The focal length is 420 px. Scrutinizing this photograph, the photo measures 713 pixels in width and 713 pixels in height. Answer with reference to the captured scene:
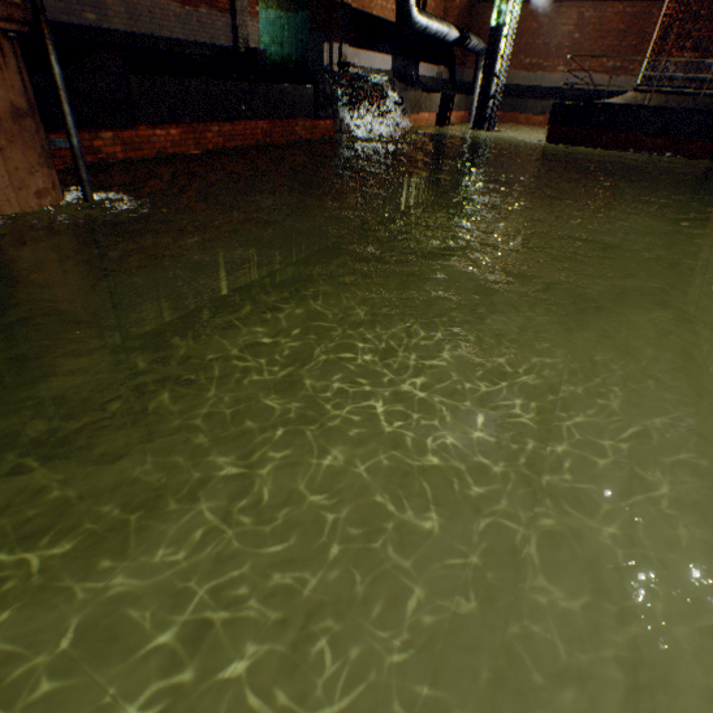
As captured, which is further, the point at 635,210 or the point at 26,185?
the point at 635,210

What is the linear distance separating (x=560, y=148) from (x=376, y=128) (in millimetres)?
6477

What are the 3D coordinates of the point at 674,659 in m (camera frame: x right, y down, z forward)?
(3.27, 3.10, 4.41)

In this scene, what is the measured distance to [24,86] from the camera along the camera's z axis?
3728 mm

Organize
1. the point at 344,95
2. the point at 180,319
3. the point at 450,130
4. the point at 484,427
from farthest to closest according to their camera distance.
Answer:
the point at 450,130 > the point at 344,95 > the point at 180,319 > the point at 484,427

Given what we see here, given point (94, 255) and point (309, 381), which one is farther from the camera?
point (309, 381)

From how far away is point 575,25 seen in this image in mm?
21269

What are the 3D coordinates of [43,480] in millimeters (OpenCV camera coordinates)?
(-4367, 1720, 5900)

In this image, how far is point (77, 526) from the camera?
556cm

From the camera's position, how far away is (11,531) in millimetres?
5377

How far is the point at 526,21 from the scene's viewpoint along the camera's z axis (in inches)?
872

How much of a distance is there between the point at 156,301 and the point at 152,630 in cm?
548

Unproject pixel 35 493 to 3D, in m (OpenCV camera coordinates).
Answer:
(-4.37, 1.86, 5.77)

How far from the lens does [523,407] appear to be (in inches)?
331

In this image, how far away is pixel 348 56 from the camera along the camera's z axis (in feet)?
47.0

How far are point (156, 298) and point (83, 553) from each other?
4500mm

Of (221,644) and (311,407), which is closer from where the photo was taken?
(221,644)

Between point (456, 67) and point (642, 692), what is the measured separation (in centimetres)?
2778

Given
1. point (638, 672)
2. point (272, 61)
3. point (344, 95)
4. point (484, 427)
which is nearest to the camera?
point (638, 672)

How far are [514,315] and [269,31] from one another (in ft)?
43.5

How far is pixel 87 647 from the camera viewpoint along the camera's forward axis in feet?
15.2

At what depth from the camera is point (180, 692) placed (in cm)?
441

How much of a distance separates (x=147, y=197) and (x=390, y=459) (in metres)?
6.17
